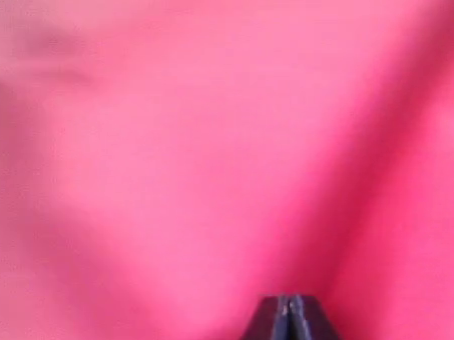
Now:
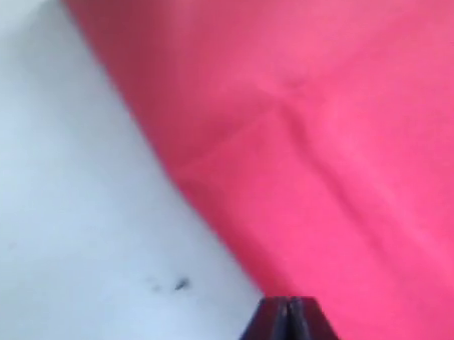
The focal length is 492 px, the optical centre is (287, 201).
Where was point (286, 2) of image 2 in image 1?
out of view
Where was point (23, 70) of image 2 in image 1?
out of view
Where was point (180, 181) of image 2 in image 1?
out of view
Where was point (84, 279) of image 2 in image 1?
out of view
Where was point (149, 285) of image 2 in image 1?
out of view
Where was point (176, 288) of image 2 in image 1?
out of view
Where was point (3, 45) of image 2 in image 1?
out of view
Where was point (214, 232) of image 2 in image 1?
out of view
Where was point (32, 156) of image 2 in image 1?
out of view
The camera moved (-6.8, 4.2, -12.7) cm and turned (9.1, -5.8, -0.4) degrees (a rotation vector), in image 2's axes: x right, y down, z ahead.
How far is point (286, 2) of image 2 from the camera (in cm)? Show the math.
In image 1: out of view, so can't triangulate
Depth by eye ≈ 27.7 cm
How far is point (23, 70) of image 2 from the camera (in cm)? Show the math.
In image 1: out of view, so can't triangulate
Depth by eye ≈ 26.2 cm
